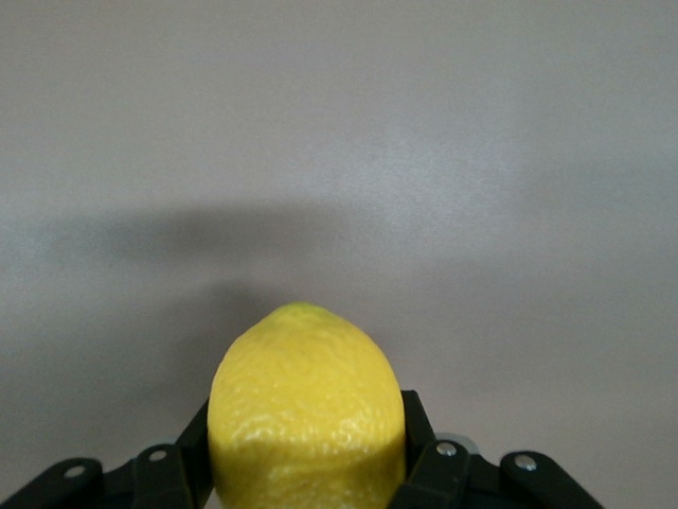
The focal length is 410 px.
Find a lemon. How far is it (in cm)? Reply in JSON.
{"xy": [307, 416], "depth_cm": 11.3}
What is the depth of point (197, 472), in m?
0.120
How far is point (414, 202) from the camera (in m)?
0.242
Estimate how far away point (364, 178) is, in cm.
23.8
